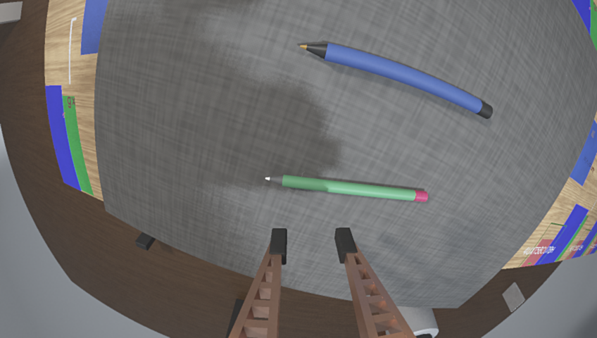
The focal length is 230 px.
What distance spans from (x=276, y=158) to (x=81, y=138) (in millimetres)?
208

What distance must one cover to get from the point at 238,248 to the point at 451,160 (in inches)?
7.64

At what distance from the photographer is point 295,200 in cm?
16.5

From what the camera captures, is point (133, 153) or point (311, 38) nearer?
point (311, 38)

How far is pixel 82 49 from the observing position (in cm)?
11.3

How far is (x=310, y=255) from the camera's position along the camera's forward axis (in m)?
0.192

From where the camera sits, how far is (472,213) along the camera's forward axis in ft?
0.534

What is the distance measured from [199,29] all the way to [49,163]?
2.659m

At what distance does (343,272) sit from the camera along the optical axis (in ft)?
0.662

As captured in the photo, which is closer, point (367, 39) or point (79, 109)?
point (367, 39)

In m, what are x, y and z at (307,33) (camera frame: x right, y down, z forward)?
(0.005, -0.077, 0.113)

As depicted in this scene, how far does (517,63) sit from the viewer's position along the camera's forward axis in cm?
10.0

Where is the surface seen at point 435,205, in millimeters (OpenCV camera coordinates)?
(112, 30, 160)

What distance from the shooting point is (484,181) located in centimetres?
14.7

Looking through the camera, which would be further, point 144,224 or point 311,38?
point 144,224

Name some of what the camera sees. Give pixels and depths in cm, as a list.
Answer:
- pen (400, 75): 11.0 cm

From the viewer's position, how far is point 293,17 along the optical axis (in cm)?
10.9

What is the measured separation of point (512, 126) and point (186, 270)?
6.769 ft
